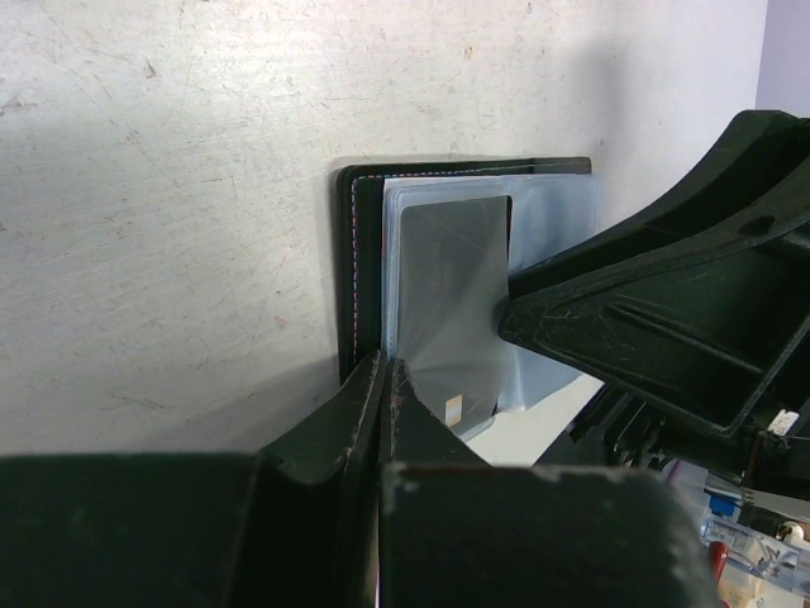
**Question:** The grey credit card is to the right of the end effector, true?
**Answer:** yes

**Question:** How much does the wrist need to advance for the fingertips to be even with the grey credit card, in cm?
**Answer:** 3.5 cm

